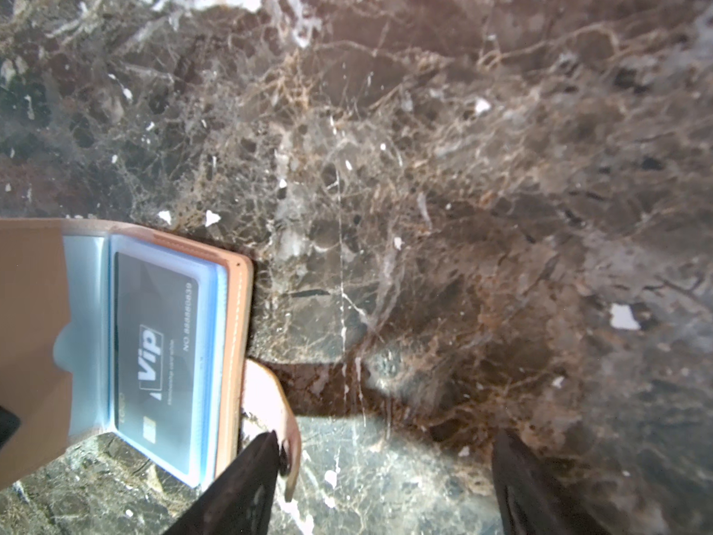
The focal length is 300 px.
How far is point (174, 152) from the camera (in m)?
0.131
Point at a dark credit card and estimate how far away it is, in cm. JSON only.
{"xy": [156, 326], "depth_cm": 12.8}
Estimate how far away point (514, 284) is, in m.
0.090
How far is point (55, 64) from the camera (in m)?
0.151
